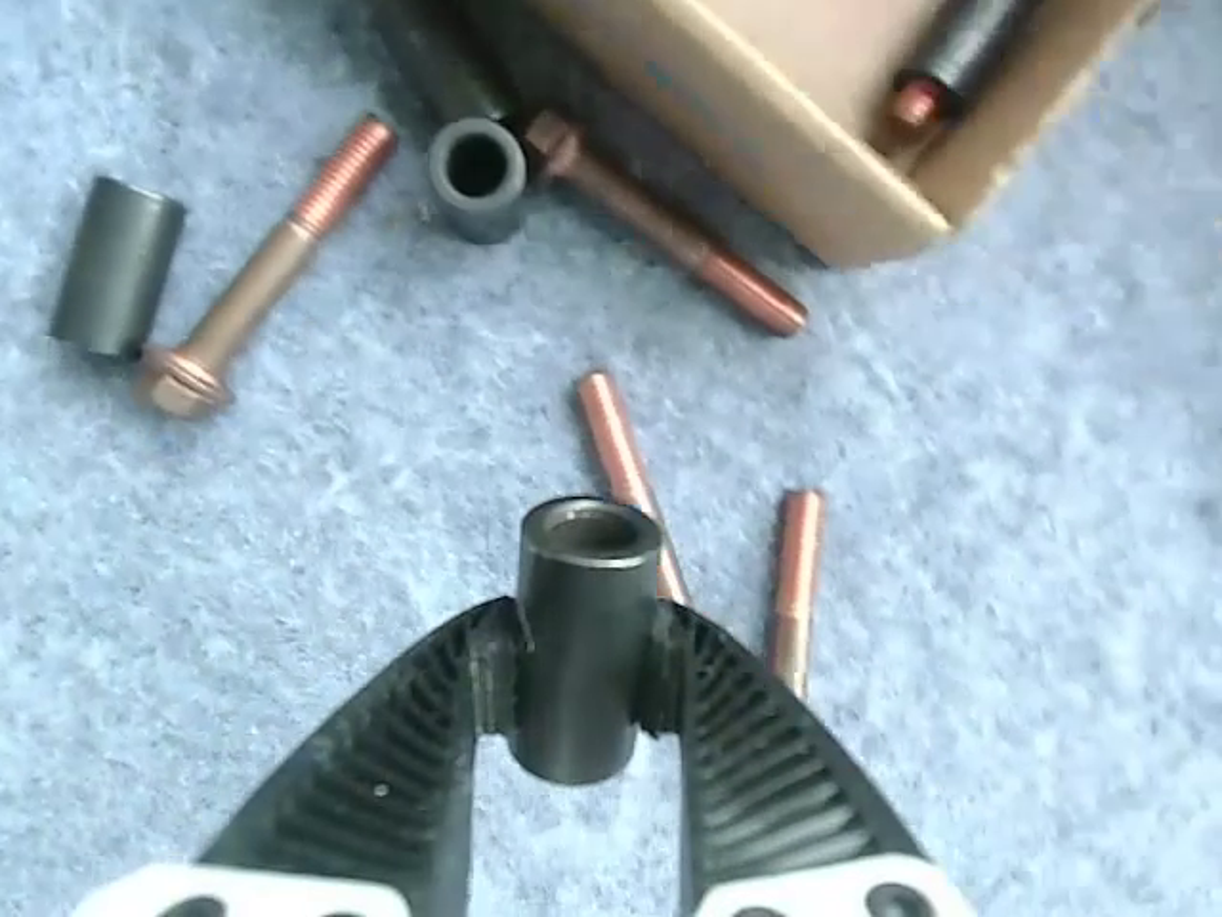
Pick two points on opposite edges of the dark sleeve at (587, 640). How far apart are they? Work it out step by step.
True size ≈ 1.5 cm
Edges: (524, 634), (643, 647)
Apparent size = √((643 - 524)² + (647 - 634)²) = 120 px
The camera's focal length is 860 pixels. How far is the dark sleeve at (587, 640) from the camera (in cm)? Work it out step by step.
Depth = focal length × true size / apparent size = 860 × 1.5 / 120 = 10.8 cm
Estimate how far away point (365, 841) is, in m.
0.081
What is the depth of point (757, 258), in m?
0.199
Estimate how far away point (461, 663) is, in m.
0.107
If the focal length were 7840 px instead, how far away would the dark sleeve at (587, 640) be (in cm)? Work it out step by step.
Depth = focal length × true size / apparent size = 7840 × 1.5 / 120 = 98.0 cm
